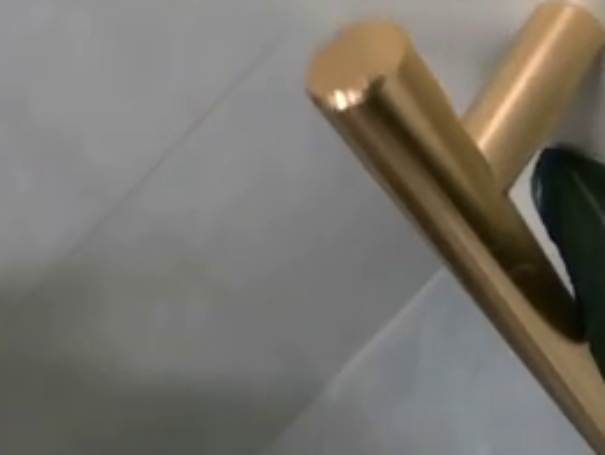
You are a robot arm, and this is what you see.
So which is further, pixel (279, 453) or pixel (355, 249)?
Pixel (279, 453).

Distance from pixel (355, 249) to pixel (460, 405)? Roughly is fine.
0.20 m.

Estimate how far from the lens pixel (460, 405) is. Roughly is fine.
0.78 m.

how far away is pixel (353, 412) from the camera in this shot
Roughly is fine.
0.84 m.

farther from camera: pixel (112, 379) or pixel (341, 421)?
Pixel (341, 421).

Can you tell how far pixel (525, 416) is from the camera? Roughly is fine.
0.75 m.

